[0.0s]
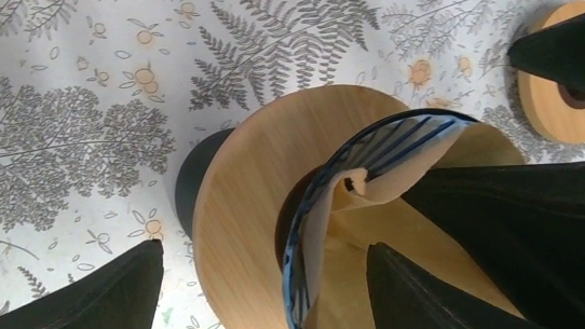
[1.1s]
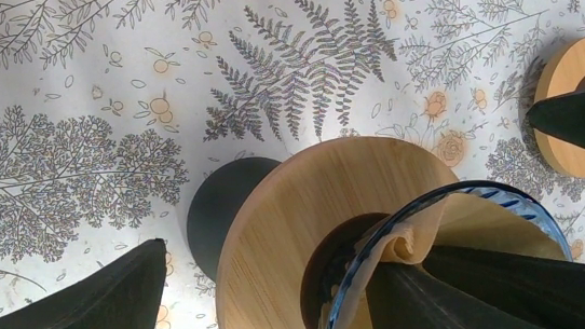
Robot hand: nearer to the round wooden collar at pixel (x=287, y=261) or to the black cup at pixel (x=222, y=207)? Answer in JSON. {"estimate": "round wooden collar"}
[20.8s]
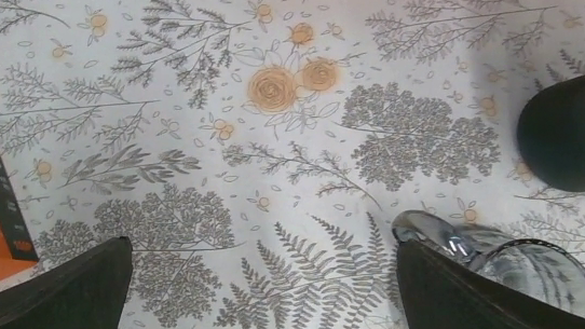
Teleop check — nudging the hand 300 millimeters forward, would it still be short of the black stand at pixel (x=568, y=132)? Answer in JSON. {"estimate": false}
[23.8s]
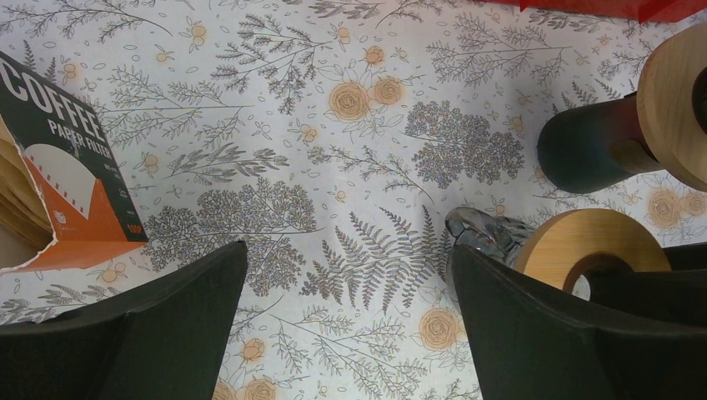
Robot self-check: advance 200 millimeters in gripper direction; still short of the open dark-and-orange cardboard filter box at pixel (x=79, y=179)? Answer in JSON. {"estimate": false}
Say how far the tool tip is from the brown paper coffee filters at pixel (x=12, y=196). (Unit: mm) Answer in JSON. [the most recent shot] {"estimate_mm": 226}
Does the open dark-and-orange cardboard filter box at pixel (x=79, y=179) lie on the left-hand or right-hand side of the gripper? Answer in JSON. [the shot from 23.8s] {"estimate": "left"}
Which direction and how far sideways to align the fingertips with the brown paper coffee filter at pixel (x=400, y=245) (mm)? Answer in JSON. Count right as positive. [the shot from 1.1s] {"right_mm": 36}
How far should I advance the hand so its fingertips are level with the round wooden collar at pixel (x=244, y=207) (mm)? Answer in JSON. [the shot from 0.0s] {"estimate_mm": 24}
